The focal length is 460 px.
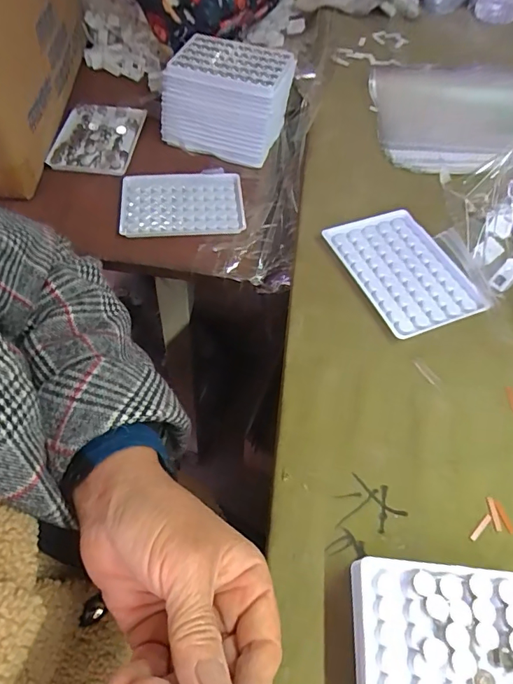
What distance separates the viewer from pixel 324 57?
66.9cm

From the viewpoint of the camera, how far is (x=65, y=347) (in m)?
0.292

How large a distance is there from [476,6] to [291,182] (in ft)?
1.692

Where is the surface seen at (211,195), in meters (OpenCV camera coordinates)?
(-0.051, -0.162, 0.520)

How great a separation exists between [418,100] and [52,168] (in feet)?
1.434

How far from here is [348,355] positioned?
0.357 meters

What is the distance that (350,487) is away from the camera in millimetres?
301

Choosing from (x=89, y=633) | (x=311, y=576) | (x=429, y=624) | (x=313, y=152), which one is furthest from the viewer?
(x=313, y=152)

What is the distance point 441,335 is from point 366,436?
114mm

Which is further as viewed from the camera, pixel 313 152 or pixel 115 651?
pixel 313 152

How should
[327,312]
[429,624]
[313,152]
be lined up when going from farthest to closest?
[313,152] → [327,312] → [429,624]

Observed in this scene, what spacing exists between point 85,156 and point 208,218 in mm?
179

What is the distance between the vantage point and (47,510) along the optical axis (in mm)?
242

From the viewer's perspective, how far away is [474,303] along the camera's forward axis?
392 mm

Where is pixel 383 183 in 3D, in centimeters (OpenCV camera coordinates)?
(12.6, -15.7, 47.2)

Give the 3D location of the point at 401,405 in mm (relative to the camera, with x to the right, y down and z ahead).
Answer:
(105, 46, 336)

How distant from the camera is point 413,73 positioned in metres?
0.579

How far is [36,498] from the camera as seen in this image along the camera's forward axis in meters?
0.231

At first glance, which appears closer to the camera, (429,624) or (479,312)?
(429,624)

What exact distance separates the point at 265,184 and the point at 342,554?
402 millimetres

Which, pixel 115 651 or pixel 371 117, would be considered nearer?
pixel 115 651

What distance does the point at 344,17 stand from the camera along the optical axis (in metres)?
0.731

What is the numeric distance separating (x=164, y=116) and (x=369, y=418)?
43.0 cm
